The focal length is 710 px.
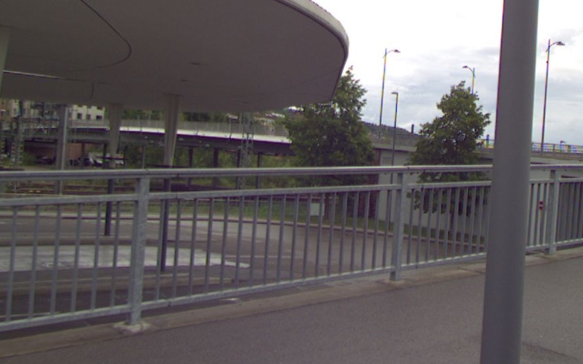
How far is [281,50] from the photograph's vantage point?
1678cm

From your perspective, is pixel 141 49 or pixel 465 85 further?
pixel 465 85

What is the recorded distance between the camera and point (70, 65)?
20.4m

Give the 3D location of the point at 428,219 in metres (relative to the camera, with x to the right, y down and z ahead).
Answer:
(11.00, 2.84, 56.60)

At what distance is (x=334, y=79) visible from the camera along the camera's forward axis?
24441 mm

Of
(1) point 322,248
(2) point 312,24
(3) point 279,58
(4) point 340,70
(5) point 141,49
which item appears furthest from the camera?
(4) point 340,70

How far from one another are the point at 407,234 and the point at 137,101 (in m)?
23.3

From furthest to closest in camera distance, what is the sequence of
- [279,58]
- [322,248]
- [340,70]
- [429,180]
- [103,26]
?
[429,180] > [340,70] > [279,58] > [103,26] > [322,248]

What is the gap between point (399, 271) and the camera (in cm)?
3314

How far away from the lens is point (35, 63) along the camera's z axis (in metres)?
20.7

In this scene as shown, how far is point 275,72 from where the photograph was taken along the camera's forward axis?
2007 centimetres

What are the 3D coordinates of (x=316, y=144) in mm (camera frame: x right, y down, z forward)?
(1963, -2751, 54596)

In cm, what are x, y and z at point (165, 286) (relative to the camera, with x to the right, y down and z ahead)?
(-440, 353, 2538)

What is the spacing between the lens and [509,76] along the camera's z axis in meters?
2.84

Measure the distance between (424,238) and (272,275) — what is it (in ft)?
73.1

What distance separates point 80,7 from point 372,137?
1865 inches

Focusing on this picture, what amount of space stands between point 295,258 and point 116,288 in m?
11.8

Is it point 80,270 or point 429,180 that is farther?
point 429,180

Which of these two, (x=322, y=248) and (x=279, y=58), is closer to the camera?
(x=322, y=248)

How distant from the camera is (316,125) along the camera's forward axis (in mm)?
55377

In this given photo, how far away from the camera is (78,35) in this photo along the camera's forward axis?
48.2ft

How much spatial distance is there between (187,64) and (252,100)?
427 inches

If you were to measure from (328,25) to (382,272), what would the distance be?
19.1 m
